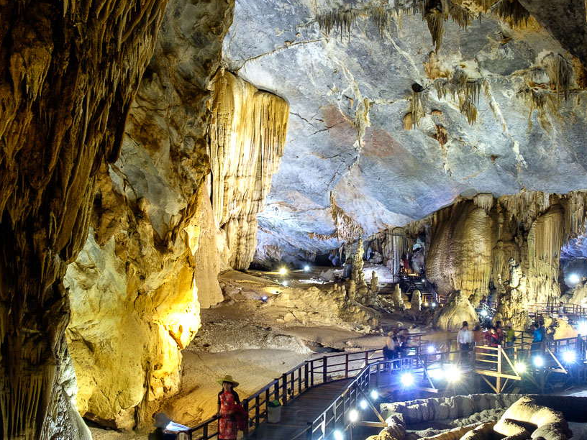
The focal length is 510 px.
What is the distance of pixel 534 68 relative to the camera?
13.1 meters

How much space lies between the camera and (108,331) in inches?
419

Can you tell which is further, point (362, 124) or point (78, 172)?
point (362, 124)

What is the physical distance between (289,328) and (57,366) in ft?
40.4

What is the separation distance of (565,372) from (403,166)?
989 centimetres

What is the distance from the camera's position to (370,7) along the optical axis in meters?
12.2

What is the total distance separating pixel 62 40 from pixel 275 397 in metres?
7.20

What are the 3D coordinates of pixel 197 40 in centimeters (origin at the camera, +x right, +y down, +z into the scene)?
(-179, -340, 995)

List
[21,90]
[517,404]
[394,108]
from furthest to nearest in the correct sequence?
[394,108] → [517,404] → [21,90]

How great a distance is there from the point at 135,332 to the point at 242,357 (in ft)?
15.0

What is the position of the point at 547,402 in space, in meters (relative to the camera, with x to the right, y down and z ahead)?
(5.79, 4.19, 11.10)

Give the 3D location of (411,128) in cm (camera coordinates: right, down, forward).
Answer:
(398, -309, 1697)

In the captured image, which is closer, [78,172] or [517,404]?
[78,172]

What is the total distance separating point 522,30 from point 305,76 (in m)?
6.33

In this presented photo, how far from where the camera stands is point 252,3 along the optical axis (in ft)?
40.8

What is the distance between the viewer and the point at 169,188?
413 inches

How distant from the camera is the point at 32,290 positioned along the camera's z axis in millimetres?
6071

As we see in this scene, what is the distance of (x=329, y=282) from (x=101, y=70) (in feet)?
59.3

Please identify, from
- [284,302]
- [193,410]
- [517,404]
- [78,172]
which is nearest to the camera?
[78,172]

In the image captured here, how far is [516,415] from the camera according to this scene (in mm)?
8949

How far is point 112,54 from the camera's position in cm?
586

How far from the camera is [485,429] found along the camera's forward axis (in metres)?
8.22
